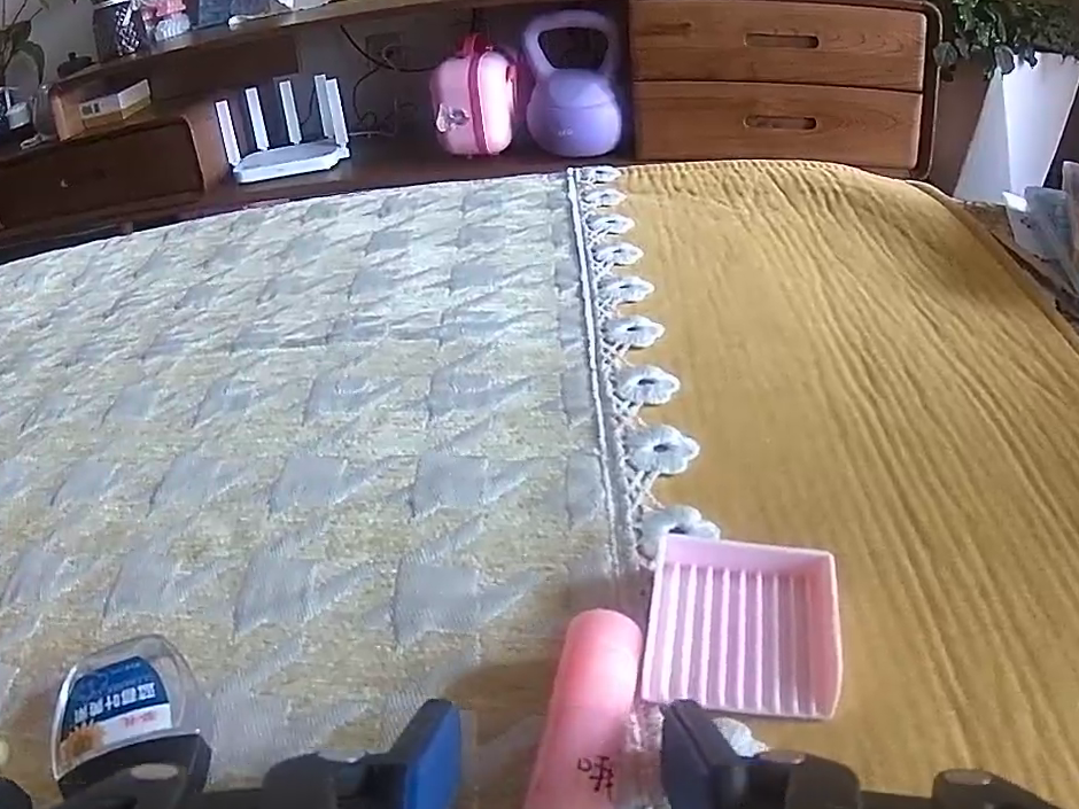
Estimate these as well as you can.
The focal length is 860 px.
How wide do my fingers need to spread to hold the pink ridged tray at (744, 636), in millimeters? Roughly 42 millimeters.
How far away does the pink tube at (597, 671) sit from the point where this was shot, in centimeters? Roughly 16.6 centimeters.
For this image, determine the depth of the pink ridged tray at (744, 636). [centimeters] Roughly 18.5 centimeters.
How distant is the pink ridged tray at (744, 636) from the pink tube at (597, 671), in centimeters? Roughly 3.8 centimeters.
